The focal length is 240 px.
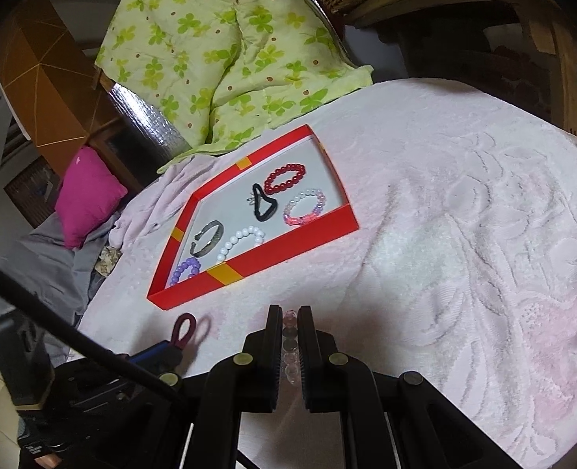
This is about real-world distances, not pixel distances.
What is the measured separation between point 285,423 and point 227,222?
27.1cm

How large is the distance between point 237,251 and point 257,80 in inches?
28.05

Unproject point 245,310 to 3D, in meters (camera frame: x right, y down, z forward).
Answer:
(-0.039, 0.068, 0.210)

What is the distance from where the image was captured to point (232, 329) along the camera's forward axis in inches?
7.89

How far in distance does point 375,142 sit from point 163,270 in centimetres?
34.8

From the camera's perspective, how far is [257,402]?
0.199ft

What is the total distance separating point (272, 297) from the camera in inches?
8.08

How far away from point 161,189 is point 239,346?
595mm

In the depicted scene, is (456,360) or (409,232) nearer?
(456,360)

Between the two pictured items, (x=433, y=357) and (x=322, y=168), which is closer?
(x=433, y=357)

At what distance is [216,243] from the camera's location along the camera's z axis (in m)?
0.31

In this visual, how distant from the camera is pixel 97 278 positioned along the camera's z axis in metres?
0.63

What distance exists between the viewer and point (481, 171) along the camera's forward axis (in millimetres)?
178

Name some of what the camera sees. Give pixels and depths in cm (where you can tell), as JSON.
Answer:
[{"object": "magenta cushion", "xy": [85, 195], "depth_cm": 70.6}, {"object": "pink textured blanket", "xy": [459, 246], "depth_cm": 14.6}, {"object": "red tray", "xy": [306, 230], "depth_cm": 20.7}, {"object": "clear pink bead bracelet", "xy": [289, 344]}]

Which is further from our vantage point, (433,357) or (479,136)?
(479,136)

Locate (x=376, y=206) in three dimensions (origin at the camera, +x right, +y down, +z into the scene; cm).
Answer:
(8.5, -2.7, 22.2)

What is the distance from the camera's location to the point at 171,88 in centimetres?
78.6

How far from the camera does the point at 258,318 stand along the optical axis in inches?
7.68
